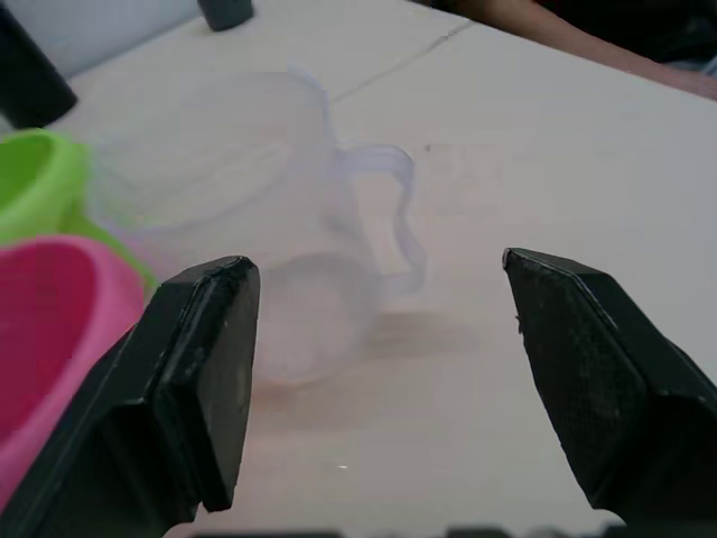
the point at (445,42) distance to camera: 431 mm
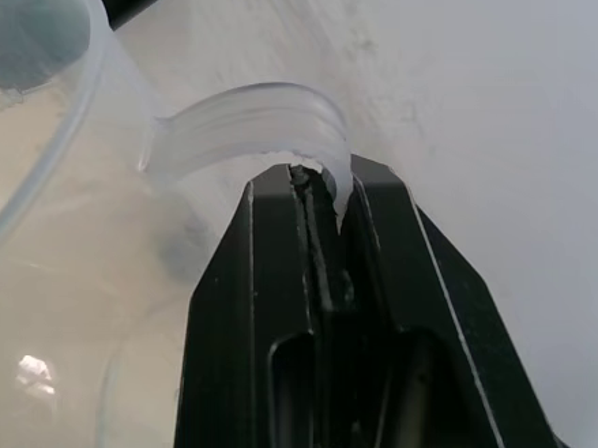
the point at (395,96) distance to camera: 650 mm
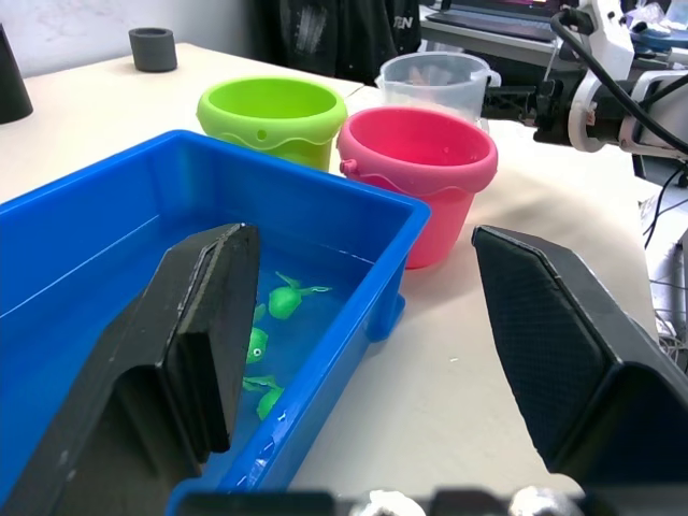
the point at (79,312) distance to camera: 260 mm
